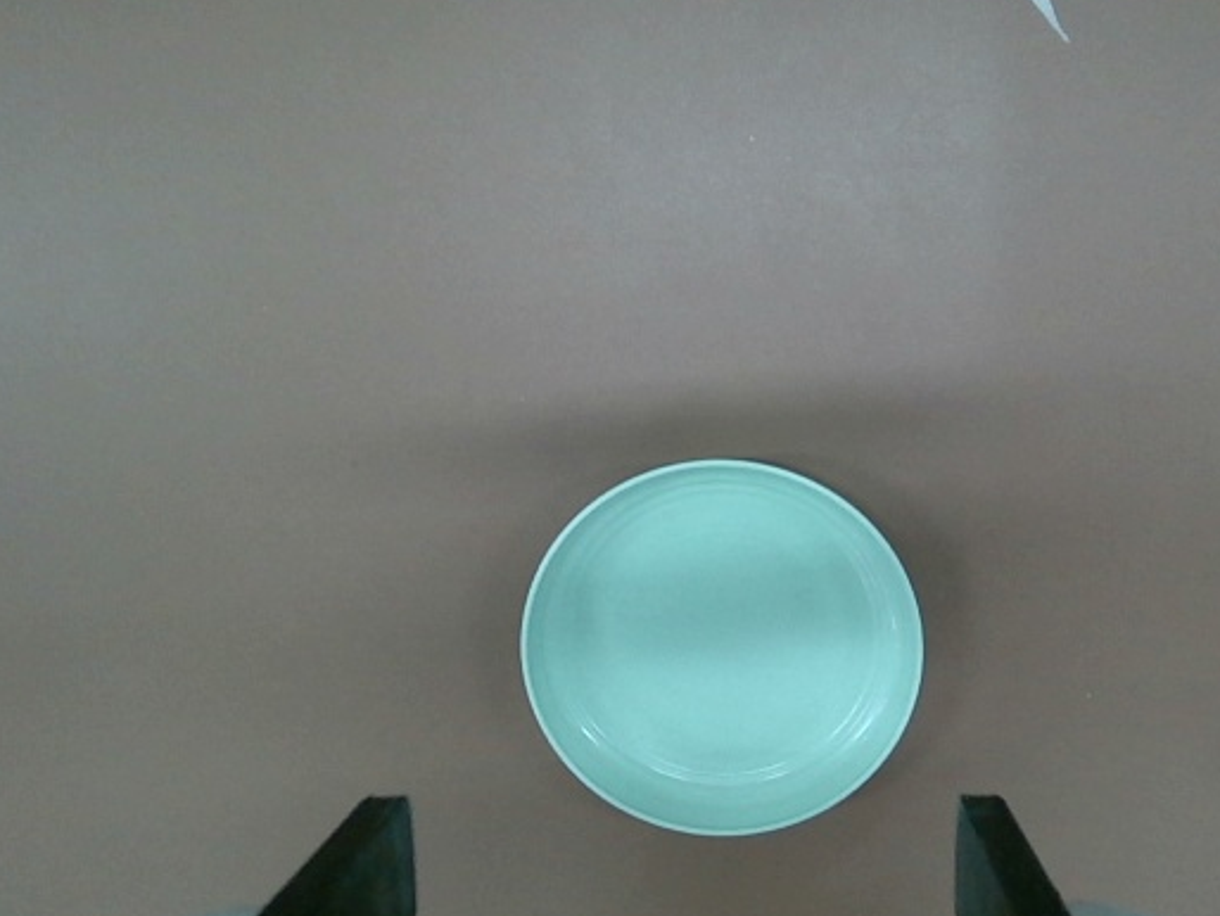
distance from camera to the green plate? 0.473 metres
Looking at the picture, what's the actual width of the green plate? 0.197 metres
